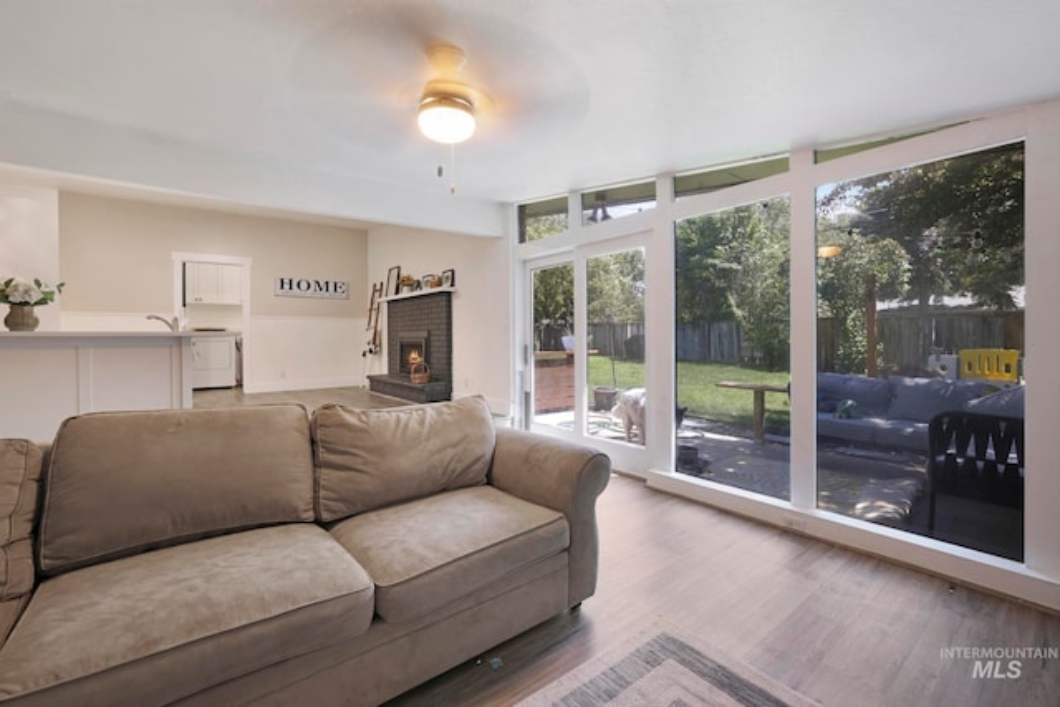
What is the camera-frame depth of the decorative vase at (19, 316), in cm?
299.6
